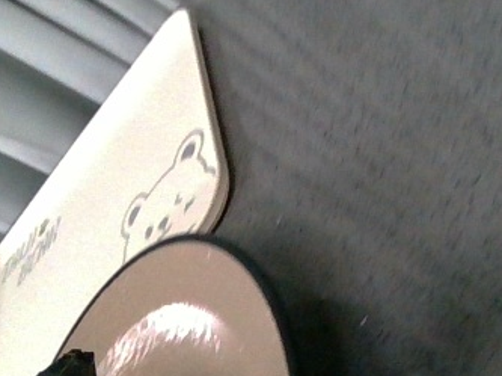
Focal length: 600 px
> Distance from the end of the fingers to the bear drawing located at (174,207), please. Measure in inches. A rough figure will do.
12 in
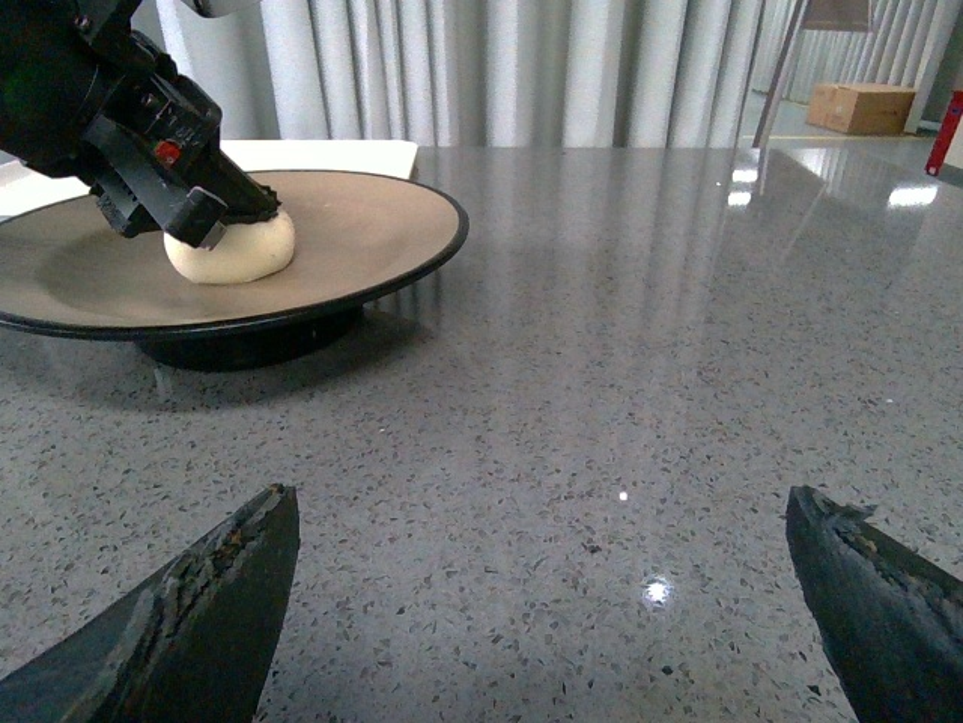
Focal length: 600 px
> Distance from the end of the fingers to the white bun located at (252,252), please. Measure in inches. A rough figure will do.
9 in
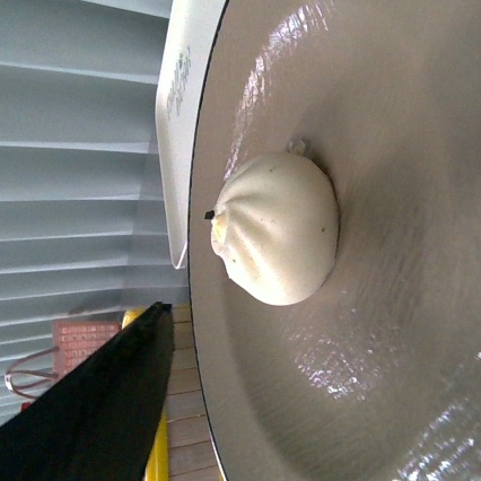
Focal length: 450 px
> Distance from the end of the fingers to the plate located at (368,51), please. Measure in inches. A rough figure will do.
3 in
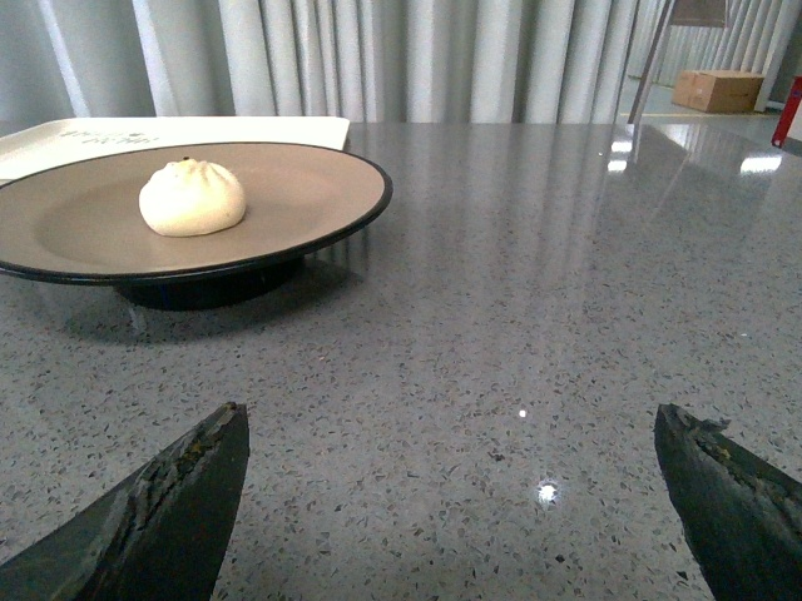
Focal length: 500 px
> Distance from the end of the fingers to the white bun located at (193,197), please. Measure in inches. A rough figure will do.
9 in
